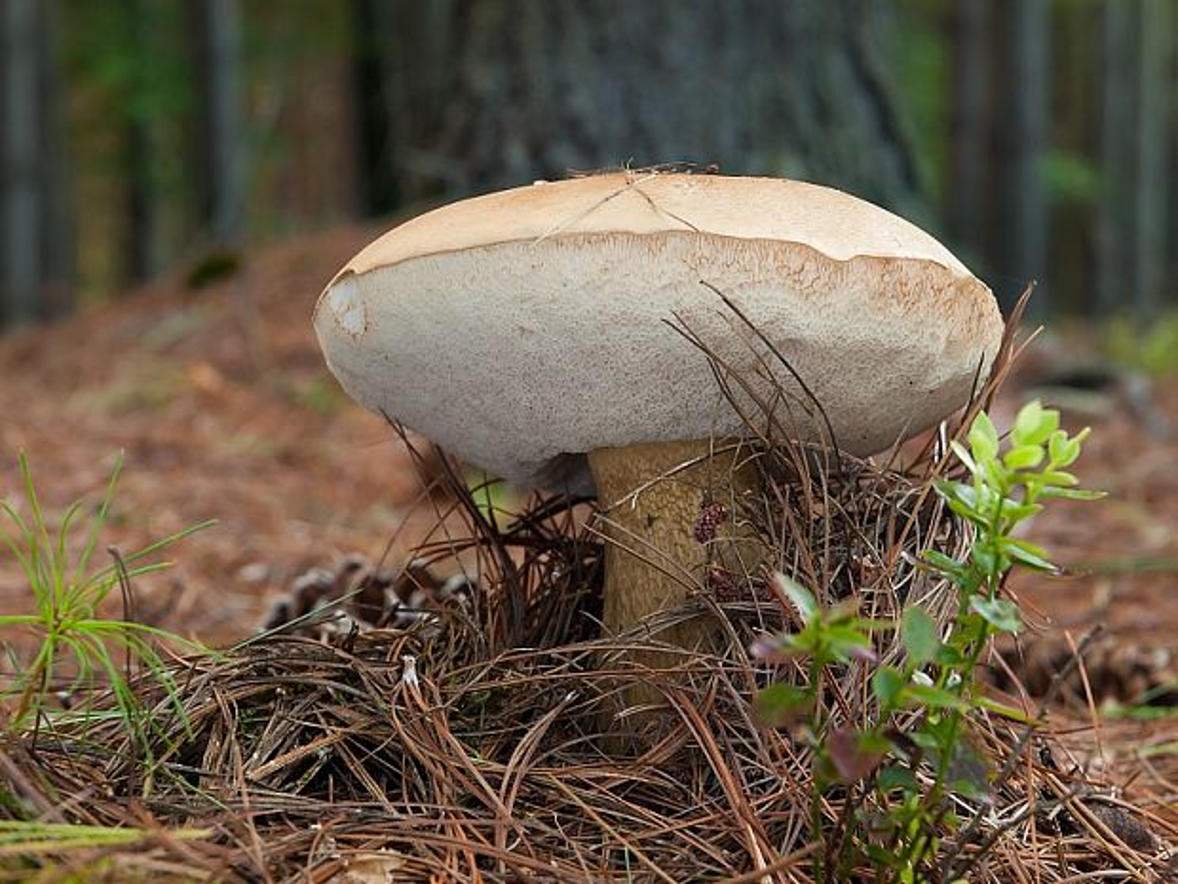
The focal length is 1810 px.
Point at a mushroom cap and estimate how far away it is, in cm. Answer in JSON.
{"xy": [612, 299], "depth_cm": 33.8}
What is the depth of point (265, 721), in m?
0.371
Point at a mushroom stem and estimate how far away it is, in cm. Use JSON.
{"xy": [667, 529], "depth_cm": 39.6}
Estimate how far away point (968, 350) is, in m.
0.368
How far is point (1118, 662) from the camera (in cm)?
50.7
